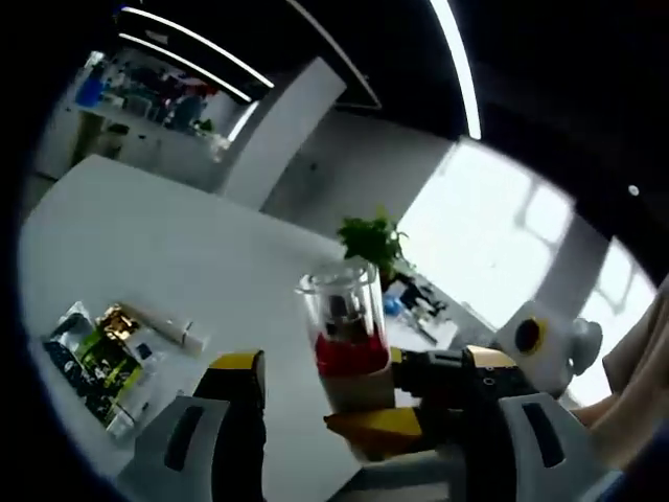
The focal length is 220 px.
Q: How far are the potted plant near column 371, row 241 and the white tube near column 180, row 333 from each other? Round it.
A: 89 centimetres
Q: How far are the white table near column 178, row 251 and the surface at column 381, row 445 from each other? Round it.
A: 57 centimetres
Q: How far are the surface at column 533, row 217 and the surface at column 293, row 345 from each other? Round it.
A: 245 centimetres
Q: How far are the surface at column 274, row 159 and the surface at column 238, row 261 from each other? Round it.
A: 241 centimetres
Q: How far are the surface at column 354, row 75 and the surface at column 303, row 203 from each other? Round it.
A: 197 centimetres
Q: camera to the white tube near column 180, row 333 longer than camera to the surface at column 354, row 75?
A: nope
